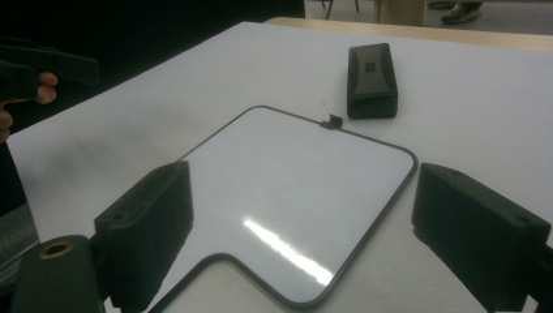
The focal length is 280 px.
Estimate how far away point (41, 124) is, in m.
0.443
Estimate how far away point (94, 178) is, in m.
0.311
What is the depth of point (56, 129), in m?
0.417
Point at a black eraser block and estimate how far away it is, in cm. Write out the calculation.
Pixel: (371, 74)
Edges: (348, 80), (395, 80)
Apparent size = 395 - 348 = 47 px
True size: about 4.7 cm
Distance from the camera = focal length * true size / apparent size = 280 * 4.7 / 47 = 28.0 cm
